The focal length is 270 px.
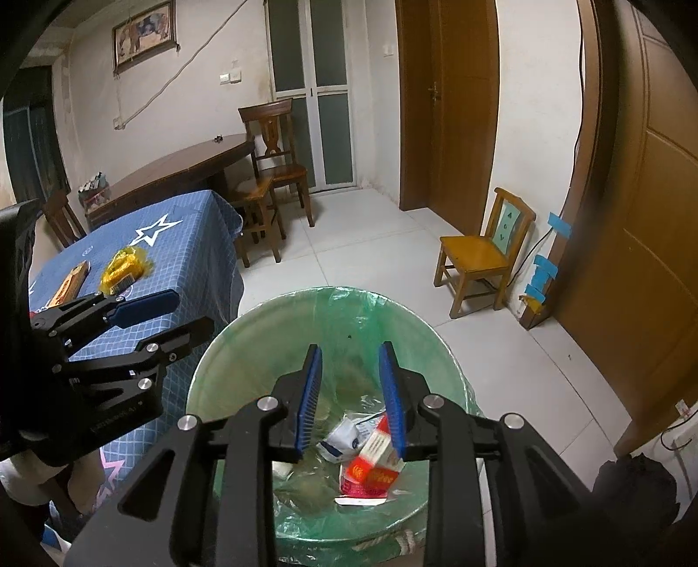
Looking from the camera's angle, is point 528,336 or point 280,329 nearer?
point 280,329

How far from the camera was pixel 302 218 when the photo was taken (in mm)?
1971

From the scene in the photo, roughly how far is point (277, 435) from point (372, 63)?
7.911 feet

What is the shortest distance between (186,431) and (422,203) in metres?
2.147

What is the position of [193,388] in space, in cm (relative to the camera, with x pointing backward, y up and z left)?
(-18.7, -8.5, 13.5)

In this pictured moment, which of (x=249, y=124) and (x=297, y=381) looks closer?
(x=297, y=381)

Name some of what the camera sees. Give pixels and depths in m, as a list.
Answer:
- red-and-white carton (371,467): 0.195 m

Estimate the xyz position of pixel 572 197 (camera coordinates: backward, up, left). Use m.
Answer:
(-0.657, 0.316, -0.766)

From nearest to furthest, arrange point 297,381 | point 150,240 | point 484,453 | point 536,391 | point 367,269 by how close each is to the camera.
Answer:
1. point 484,453
2. point 297,381
3. point 150,240
4. point 536,391
5. point 367,269

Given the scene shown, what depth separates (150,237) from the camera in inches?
16.29

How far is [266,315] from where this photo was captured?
0.270 metres

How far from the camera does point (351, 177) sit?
7.791 ft

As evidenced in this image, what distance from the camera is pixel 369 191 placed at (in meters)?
2.329

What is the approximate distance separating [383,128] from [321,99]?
0.596 m

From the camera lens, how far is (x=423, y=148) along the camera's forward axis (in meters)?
1.692

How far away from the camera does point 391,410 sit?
85 millimetres

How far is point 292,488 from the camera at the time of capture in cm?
20.2

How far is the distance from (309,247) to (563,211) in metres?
1.391
